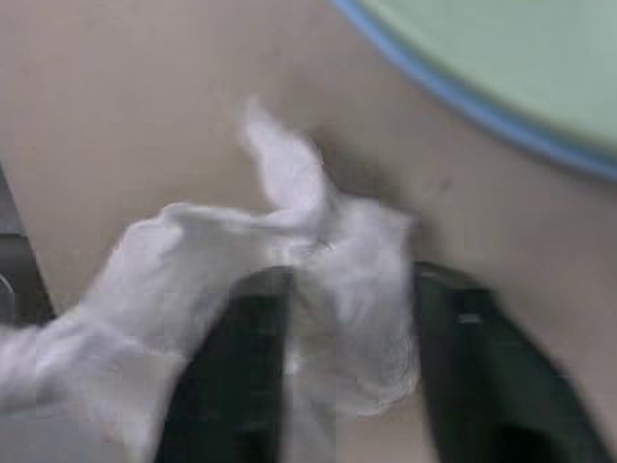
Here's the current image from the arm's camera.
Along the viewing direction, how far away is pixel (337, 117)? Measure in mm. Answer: 115
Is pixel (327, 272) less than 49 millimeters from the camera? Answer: no
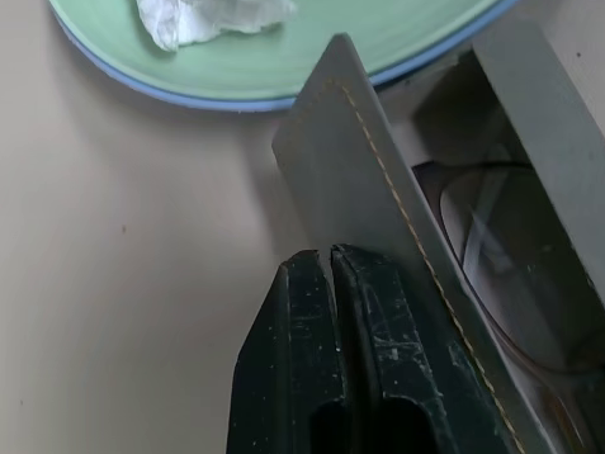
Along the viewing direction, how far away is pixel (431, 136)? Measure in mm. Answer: 143
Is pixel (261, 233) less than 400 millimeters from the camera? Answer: yes
